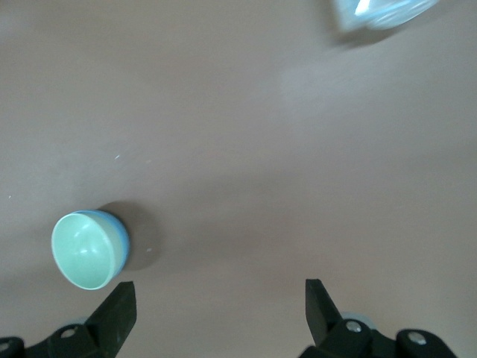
As the camera sees it, how much left or right, up or down, and forward or back does the green bowl at (85, 250) need to travel to get to the blue bowl at (124, 232)?
right: 7.7 cm / up: 3.7 cm / back: 1.7 cm
Is the blue bowl at (124, 232) thinner than 6.4 cm across?
no
Is the green bowl at (85, 250) over 30 cm across?
no
